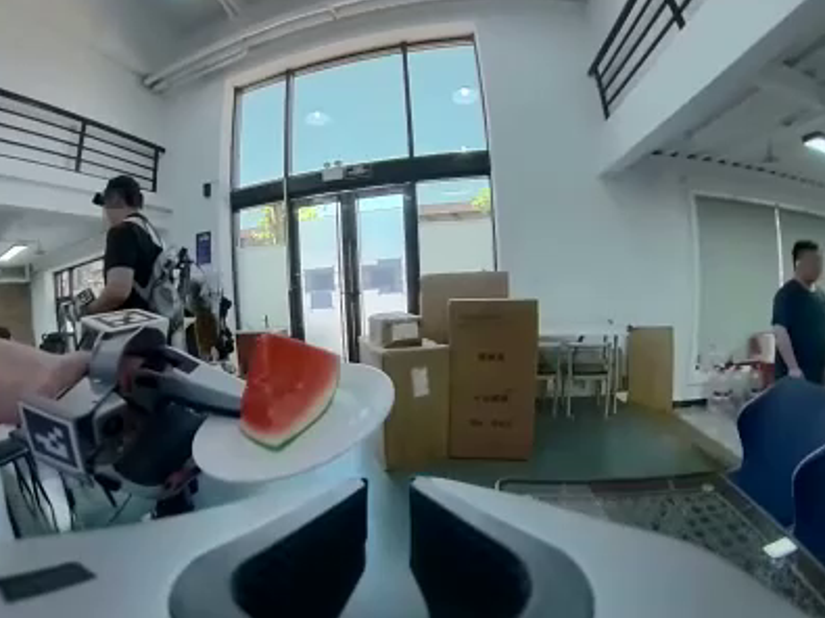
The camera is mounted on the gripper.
- what depth is the plate at
- about 0.212 m
- How wide does the watermelon measure?
- about 0.058 m
- The plate @ [345, 410] and the watermelon @ [287, 387]: distance?
- about 0.043 m
- How far is the watermelon from me, looking through this camera?
- about 0.204 m
